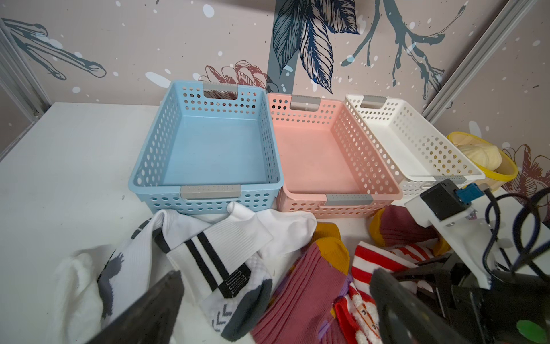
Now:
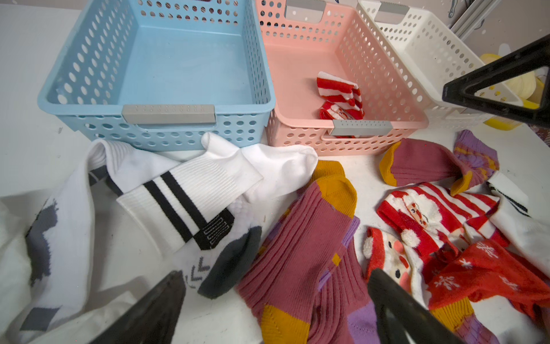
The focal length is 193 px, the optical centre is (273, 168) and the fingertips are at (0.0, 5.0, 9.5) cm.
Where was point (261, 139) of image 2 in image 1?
[272, 205]
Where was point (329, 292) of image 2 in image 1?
[328, 342]
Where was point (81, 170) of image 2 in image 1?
[147, 233]
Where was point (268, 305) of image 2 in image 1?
out of view
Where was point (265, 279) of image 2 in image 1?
[275, 326]
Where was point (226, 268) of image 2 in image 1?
[244, 314]
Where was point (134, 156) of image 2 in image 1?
[179, 219]
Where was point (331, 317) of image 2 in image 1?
out of view
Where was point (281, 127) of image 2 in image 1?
[287, 199]
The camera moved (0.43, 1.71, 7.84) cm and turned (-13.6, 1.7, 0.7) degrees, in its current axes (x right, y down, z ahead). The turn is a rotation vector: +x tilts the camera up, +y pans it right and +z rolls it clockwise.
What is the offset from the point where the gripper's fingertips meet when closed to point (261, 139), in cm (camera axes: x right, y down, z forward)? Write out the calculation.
Match in image 1: (272, 205)
Lens distortion: small, but non-square pixels can throw off triangulation
Depth by eye ≈ 28.8 cm
Right of the camera ≈ -1.8 cm
Down from the camera ≈ -4.0 cm
Offset = (right, down, depth) − fingertips = (-1.8, -4.0, 28.8) − (0.0, 5.0, 9.5) = (-1.8, -9.0, 19.3) cm
Is that point where the fingertips would close? no
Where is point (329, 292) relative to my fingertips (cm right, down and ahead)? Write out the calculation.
Match in image 1: (328, 342)
Lens distortion: small, but non-square pixels can throw off triangulation
Depth by eye ≈ 20.1 cm
Right of the camera ≈ 5.8 cm
Down from the camera ≈ 12.1 cm
Offset = (right, down, depth) − fingertips = (5.8, 12.1, 20.1) − (0.0, 5.0, 9.5) = (5.8, 7.1, 10.6) cm
Is that point where the fingertips would close? no
